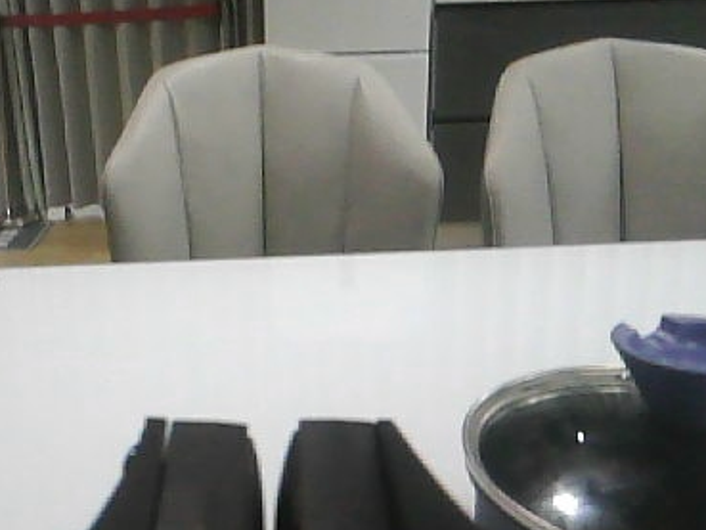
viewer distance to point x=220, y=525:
9 centimeters
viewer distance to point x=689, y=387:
35 centimeters
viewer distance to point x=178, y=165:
125 centimeters
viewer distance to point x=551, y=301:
80 centimeters
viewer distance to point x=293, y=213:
131 centimeters
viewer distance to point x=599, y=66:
137 centimeters
